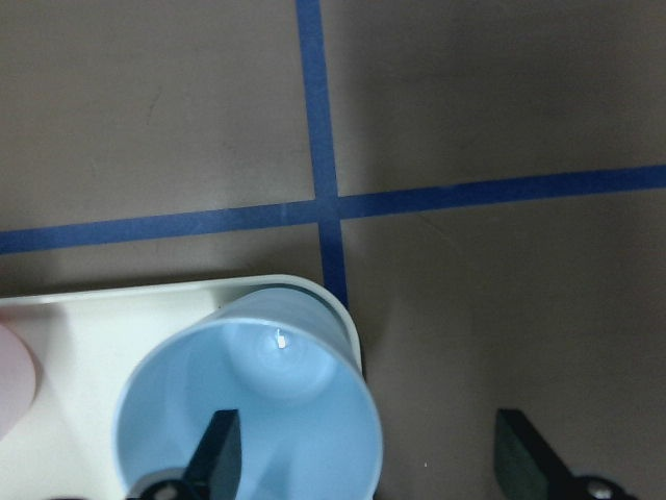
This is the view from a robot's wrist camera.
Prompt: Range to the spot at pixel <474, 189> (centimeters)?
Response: 20.8cm

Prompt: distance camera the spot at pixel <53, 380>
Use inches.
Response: 8.7in

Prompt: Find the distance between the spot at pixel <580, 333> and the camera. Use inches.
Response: 8.6in

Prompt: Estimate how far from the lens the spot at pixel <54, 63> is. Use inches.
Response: 7.9in

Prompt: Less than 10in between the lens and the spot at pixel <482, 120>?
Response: yes

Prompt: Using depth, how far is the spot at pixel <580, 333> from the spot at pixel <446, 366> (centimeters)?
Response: 6.2cm

